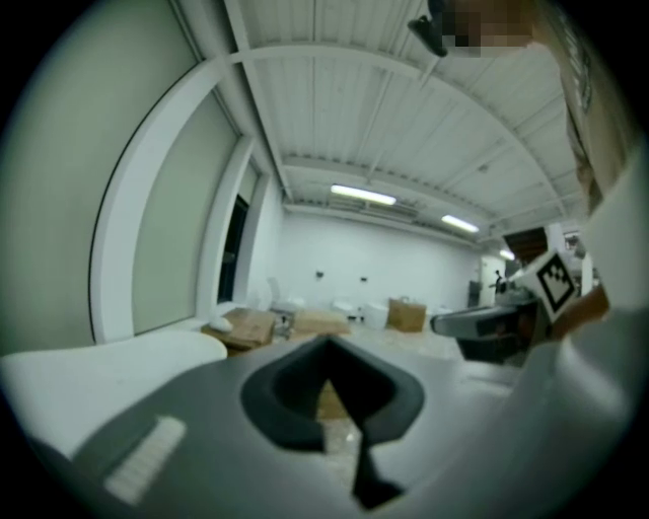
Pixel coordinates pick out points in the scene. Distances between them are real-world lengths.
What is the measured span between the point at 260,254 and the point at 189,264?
135.7cm

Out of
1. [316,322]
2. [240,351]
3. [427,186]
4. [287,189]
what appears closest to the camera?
[240,351]

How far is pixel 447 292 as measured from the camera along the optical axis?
13.236 ft

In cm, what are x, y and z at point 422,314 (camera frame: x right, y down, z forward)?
(211.8, 124.0, 295.8)

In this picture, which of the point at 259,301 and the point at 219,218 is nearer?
the point at 219,218

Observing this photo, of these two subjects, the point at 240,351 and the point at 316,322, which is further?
the point at 316,322

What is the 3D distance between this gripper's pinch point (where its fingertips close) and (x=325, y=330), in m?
1.308

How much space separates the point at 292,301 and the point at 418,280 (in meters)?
3.432

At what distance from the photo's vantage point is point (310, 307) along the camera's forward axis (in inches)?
142.04

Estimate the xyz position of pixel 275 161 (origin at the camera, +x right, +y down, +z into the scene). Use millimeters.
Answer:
(-890, -1697, 2339)

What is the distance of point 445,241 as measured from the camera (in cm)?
415.9

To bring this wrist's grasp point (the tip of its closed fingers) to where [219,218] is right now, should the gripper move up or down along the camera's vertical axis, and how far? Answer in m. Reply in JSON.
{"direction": "up", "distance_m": 0.463}

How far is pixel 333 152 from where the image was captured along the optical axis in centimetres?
211.2

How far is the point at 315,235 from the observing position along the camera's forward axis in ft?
12.357

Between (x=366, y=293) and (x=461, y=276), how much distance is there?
354.3 cm

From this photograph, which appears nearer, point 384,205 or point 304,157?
point 304,157

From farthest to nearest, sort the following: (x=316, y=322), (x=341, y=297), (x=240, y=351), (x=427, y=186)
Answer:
(x=341, y=297) > (x=427, y=186) > (x=316, y=322) > (x=240, y=351)

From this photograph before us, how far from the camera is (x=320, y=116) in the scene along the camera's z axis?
1.466 metres

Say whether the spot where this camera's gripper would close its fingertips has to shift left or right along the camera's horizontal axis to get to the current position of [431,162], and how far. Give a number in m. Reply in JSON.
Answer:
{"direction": "right", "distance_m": 1.612}

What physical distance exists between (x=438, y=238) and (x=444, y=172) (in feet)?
9.087

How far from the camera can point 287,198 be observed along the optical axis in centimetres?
341.1

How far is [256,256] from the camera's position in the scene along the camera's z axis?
233.1cm

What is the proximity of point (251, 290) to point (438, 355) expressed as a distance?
3.226 metres

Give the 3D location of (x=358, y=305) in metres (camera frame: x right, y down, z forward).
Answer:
(0.808, 1.184, 3.730)

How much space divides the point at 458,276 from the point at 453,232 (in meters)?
1.453

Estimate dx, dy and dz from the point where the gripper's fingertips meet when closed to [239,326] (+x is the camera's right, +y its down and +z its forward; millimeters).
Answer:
(-727, 514, 1005)

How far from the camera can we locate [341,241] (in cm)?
381.6
